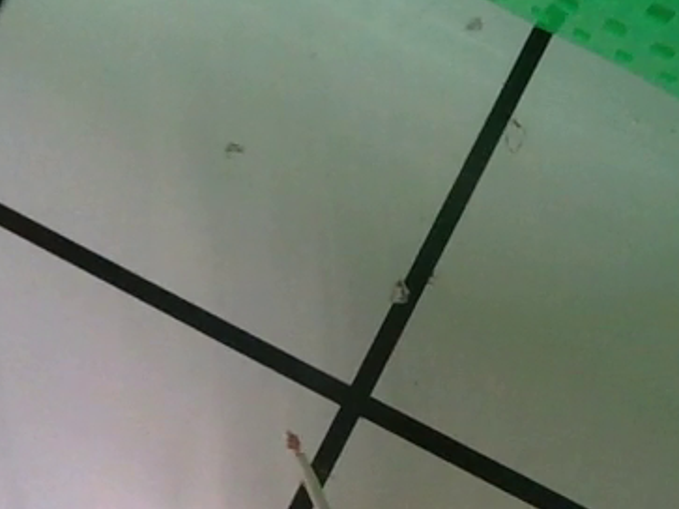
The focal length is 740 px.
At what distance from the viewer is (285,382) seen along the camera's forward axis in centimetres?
13.2

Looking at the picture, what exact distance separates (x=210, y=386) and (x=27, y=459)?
3.7 centimetres

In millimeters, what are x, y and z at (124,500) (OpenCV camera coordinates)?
(-39, 45, 131)

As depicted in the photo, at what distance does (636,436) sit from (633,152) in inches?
1.99

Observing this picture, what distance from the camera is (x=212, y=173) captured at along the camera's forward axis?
5.50 inches

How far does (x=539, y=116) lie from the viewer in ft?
0.450

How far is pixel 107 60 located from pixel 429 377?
0.086 metres

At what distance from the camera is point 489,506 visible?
0.414 ft

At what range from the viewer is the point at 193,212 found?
139 mm

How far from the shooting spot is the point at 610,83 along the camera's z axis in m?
0.137

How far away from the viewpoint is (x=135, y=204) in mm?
140

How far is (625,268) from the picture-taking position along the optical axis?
5.18 inches

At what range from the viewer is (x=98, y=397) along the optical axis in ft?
0.440

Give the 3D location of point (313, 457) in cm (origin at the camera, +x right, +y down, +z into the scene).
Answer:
(-0.5, 3.6, 13.0)

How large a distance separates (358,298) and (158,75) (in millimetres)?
58

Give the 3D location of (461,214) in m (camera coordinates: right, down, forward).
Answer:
(0.022, -0.007, 0.135)
